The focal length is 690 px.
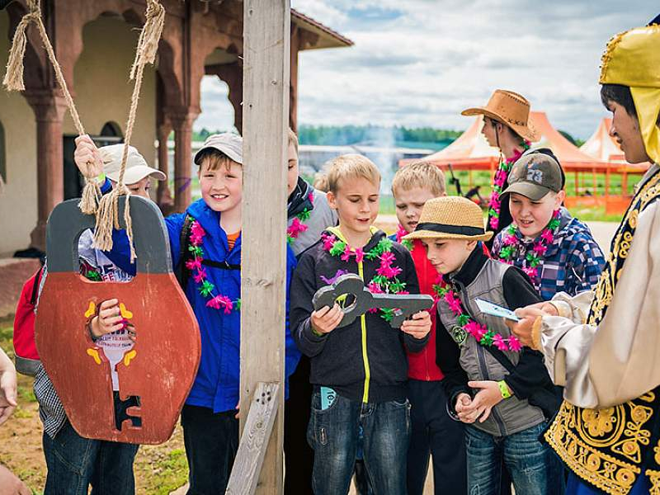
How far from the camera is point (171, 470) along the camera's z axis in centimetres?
402

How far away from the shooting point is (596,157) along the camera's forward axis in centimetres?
3358

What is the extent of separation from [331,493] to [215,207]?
1.14 meters

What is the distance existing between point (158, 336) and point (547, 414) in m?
1.40

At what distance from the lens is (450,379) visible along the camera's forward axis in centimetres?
259

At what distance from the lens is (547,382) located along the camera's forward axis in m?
2.45

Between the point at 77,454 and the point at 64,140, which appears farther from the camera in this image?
the point at 64,140

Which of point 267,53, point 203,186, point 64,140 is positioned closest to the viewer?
point 267,53

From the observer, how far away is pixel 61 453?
2.36 meters

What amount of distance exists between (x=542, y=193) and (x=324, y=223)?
3.11ft

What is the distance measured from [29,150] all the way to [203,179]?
9.14 meters

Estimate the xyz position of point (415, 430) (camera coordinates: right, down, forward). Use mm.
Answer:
(344, 738, 2806)

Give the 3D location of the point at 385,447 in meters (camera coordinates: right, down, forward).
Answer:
(0.20, 0.73, 2.55)

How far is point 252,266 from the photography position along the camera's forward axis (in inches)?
82.6

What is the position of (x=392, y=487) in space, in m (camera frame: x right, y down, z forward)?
(0.23, 0.89, 2.56)

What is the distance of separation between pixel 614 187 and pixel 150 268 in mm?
38577

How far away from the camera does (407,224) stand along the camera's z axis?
10.3ft

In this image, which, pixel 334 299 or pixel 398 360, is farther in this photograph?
pixel 398 360

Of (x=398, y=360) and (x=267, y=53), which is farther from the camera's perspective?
(x=398, y=360)

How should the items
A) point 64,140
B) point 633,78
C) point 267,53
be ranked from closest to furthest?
point 633,78
point 267,53
point 64,140

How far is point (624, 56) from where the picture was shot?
167 centimetres

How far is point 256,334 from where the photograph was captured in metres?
2.12

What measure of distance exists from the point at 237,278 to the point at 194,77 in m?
7.92
